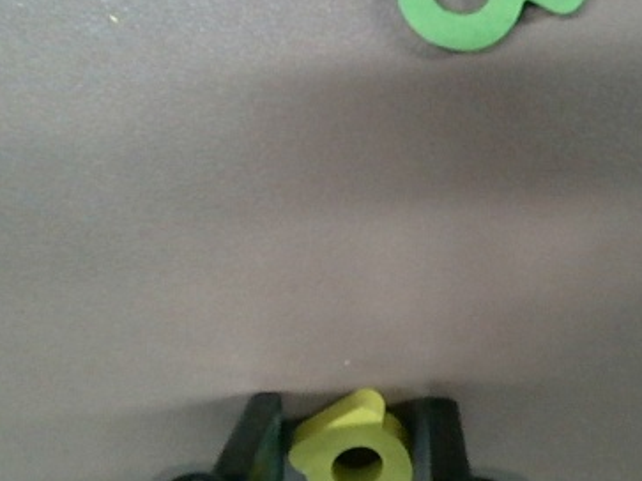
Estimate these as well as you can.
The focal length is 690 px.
At what distance from the camera does point (73,218) appear? Round it. Write numbers in words. -> fifteen centimetres
At what distance from the camera does the yellow rounded letter at pixel (354,455) appear? Round it. Write numbers in words. -> sixteen centimetres
At what distance from the camera does point (467,361) appear? Round it. Write numbers in words. -> fifteen centimetres
At what distance from the camera does point (285,465) appear? Round it. Write numbers in words. -> seventeen centimetres
At what distance from the camera does point (172,41) appear? Round it. Write numbers in words. -> fourteen centimetres
At what distance from the camera does point (630,476) appear? Round it. Write numbers in words. -> sixteen centimetres
Tell me how far into the scene point (430,193) sits, measured from the camera. Round it. Write numbers in words. -> fourteen centimetres
What distance separates point (584,124) from the camera? Round it. Write numbers in words. -> thirteen centimetres
